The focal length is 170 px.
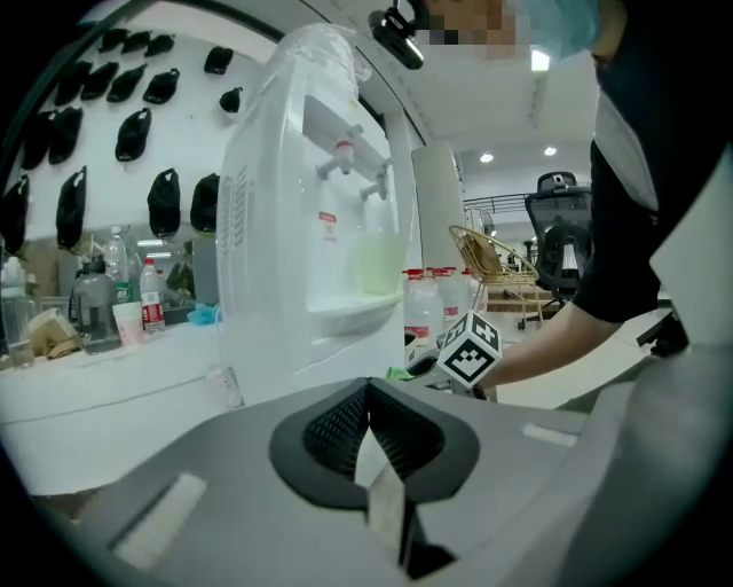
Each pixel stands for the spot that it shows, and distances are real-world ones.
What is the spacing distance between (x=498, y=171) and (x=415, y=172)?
19.315 feet

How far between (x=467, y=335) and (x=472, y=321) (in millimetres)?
32

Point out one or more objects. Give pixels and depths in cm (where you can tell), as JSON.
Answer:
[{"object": "wicker chair", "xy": [491, 258], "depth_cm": 65.6}, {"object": "swivel office chair", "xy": [556, 228]}]

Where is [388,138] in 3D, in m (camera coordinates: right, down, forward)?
(0.260, -1.826, 1.604)

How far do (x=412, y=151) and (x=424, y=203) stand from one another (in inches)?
25.12

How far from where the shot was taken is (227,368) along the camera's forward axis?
0.32 metres

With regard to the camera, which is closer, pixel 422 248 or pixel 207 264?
pixel 207 264

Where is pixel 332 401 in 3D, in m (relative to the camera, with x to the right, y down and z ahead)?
(-0.016, 0.050, 0.072)

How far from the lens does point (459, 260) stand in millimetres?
1416

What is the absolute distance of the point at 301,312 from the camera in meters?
0.17

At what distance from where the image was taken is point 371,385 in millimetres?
93

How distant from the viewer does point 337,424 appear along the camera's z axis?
0.07m

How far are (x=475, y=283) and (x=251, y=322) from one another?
4.590ft

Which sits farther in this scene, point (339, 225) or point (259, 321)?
point (339, 225)

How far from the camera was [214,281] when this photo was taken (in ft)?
1.93

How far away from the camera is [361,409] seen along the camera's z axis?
0.09m

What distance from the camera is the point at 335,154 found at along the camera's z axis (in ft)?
0.76

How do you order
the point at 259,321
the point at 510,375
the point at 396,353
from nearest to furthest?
the point at 259,321 → the point at 510,375 → the point at 396,353
